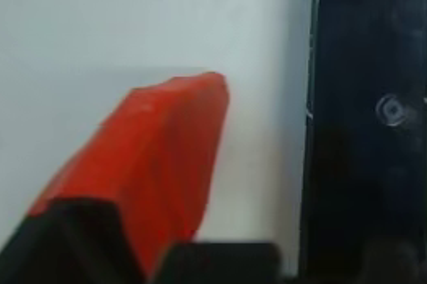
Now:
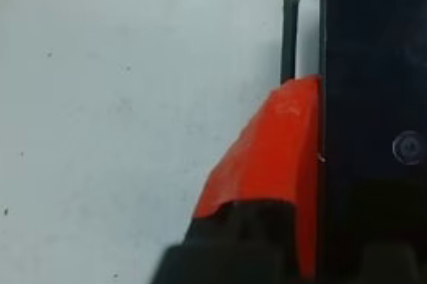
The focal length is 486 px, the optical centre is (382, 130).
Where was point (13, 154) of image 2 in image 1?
out of view
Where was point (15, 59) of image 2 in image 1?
out of view
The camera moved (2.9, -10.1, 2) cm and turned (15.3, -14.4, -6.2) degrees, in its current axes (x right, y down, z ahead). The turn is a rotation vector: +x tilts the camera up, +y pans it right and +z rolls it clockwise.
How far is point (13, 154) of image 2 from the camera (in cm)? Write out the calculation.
In image 1: out of view, so can't triangulate
Estimated depth ~ 14.1 cm
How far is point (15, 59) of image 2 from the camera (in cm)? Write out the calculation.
In image 1: out of view, so can't triangulate
Estimated depth ~ 15.2 cm
